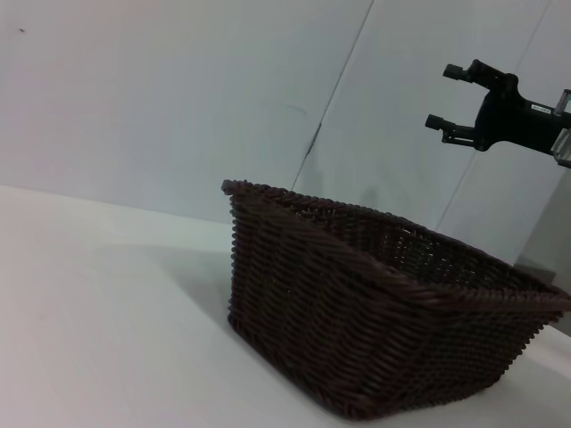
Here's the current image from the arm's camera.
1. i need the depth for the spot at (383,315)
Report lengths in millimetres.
358 mm, roughly.
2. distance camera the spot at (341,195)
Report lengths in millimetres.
I'd say 775 mm.
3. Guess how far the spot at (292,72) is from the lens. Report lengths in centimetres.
Somewhere near 65.0 cm.
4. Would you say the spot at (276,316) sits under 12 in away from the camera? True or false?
false
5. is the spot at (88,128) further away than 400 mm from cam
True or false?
true
